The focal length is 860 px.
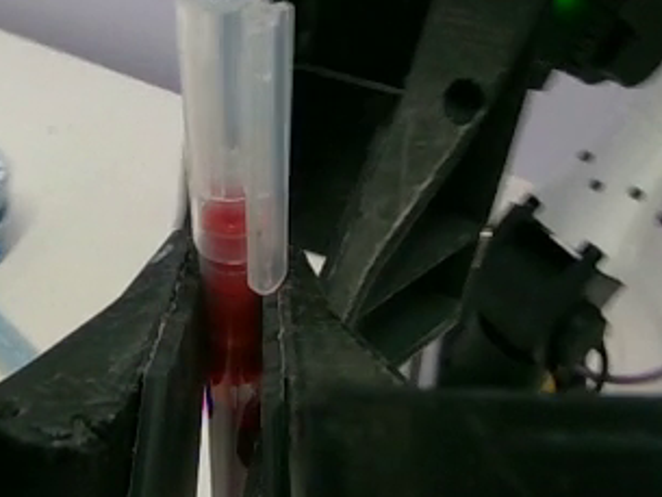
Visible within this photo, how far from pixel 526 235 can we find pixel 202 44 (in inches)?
17.29

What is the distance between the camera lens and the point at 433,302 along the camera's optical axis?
0.204m

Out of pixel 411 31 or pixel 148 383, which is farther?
pixel 411 31

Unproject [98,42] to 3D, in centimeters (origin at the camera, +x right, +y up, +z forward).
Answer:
(-23.3, 20.7, 82.8)

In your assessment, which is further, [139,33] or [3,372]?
[139,33]

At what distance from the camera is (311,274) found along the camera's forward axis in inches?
4.95

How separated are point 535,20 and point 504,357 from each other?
0.403 metres

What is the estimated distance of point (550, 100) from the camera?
30.87 inches

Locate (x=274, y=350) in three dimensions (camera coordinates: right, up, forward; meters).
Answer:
(-0.006, -0.011, 0.097)

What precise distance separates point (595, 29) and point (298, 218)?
12.9 centimetres

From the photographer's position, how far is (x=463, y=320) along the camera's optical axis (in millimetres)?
560

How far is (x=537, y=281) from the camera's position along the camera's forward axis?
506mm

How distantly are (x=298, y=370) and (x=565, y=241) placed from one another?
0.433 metres

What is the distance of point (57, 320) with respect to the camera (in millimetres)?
550

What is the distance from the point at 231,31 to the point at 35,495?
0.062 meters

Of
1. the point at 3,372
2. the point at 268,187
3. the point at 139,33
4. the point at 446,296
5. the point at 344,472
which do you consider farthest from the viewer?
the point at 139,33

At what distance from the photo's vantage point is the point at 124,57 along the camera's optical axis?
2.734ft

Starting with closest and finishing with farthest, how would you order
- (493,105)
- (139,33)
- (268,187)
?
(268,187) < (493,105) < (139,33)

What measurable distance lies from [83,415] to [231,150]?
4.2cm

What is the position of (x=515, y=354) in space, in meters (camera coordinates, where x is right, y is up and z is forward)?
(0.112, -0.064, 0.540)

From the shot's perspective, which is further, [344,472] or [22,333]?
[22,333]

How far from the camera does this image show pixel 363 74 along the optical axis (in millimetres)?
190

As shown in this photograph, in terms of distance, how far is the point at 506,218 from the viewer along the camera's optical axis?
0.523 m
